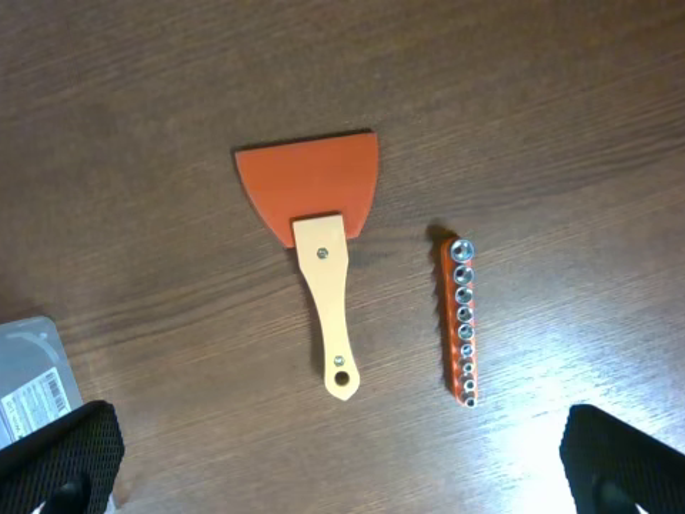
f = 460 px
1. In terms of depth, which comes first from the camera: the spot at x=624, y=483 or the spot at x=283, y=47?
The spot at x=624, y=483 is closer.
2. Is the spot at x=595, y=401 out past 10 centimetres from the camera?
Yes.
3. Looking at this photo, what's the depth of the spot at x=453, y=279?
Depth: 32.0 centimetres.
4. From this vantage point, how far off is the spot at x=214, y=119?
32.2 centimetres, roughly.
5. How far back from the lens is the spot at x=655, y=254?
About 34.2 centimetres from the camera.
6. Estimate the real-world distance between the spot at x=624, y=483 and the spot at x=655, y=254.
Around 32.7 centimetres.
7. Please report the distance between the lens and the spot at x=622, y=294.
Its depth is about 34.4 centimetres.
